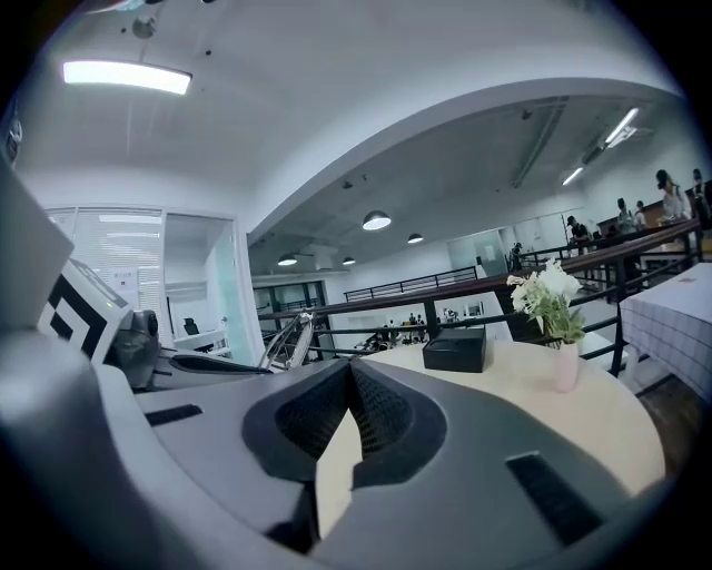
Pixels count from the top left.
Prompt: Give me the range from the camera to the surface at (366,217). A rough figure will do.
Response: 9 feet from the camera.

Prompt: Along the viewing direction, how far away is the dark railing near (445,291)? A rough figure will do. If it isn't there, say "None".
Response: About 3 feet from the camera.

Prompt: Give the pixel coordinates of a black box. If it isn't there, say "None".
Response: (454,350)

